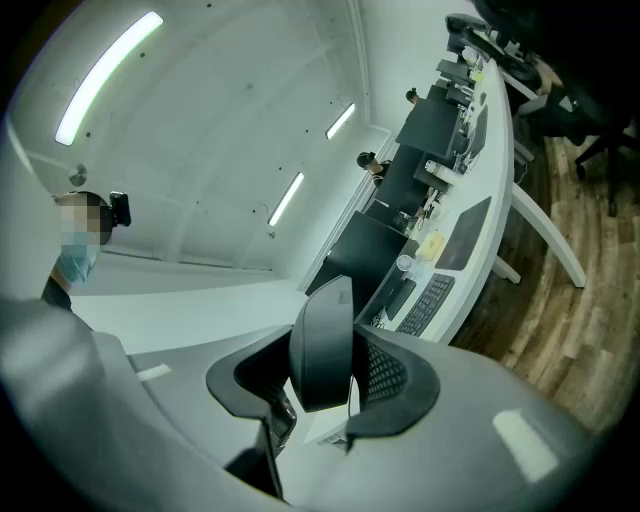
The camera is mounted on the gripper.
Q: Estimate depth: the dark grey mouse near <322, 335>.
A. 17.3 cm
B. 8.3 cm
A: B. 8.3 cm
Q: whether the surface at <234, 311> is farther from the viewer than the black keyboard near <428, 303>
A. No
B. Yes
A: B. Yes
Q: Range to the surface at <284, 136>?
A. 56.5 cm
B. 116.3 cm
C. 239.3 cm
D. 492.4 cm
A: C. 239.3 cm
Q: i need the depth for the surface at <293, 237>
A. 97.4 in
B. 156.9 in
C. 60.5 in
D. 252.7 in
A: B. 156.9 in
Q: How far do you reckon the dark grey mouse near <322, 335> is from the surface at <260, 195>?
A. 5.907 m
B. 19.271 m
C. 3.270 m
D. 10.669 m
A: C. 3.270 m
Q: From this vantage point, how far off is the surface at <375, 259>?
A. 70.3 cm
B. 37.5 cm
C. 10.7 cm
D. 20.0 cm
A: A. 70.3 cm
